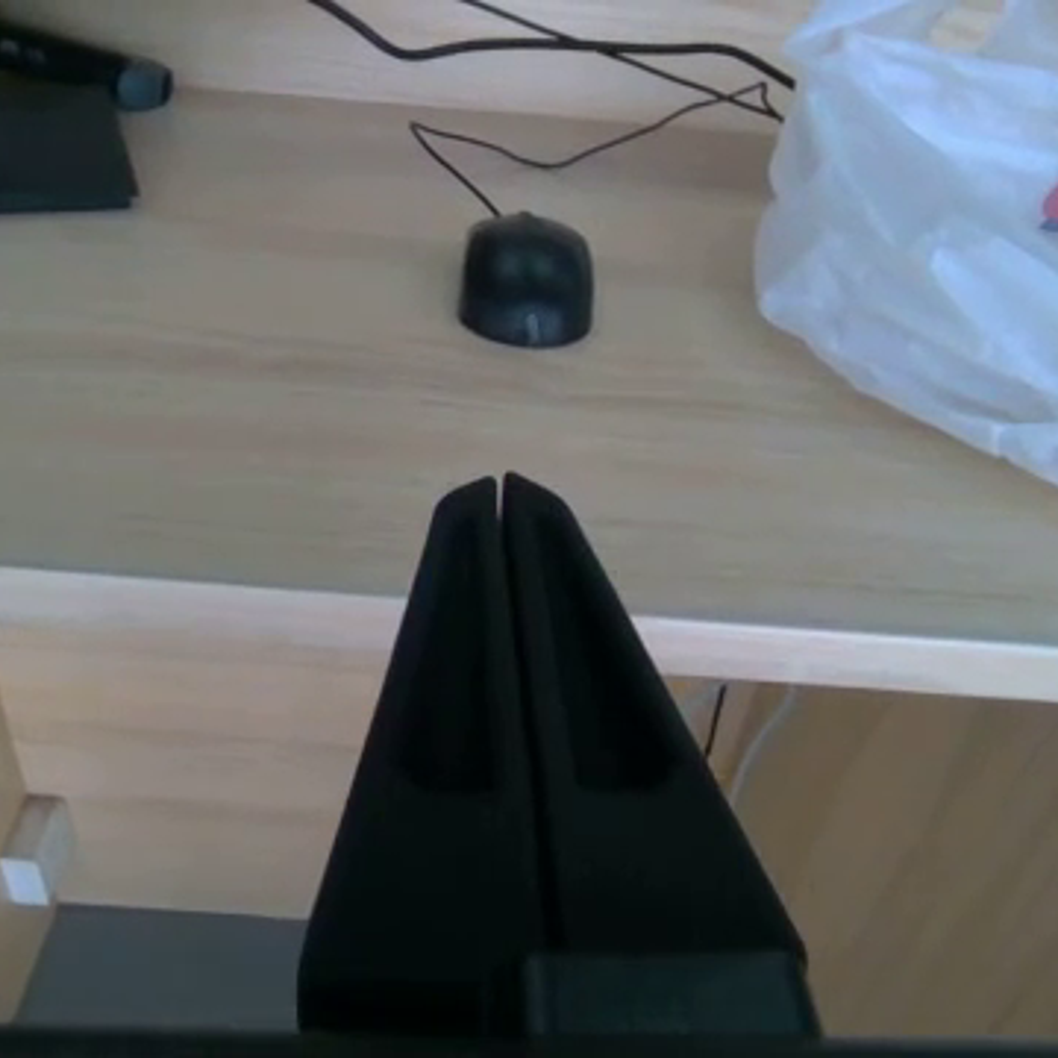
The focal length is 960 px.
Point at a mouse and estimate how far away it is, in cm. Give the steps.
Location: (527, 304)
Edges: (462, 273), (591, 286)
Apparent size = sqrt((591 - 462)^2 + (286 - 273)^2) = 130 px
Actual size ≈ 5.0 cm
Depth = focal length * actual size / apparent size = 960 * 5.0 / 130 = 36.9 cm
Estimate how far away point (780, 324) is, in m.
0.356
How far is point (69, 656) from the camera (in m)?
0.924
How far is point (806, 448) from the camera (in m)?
0.314
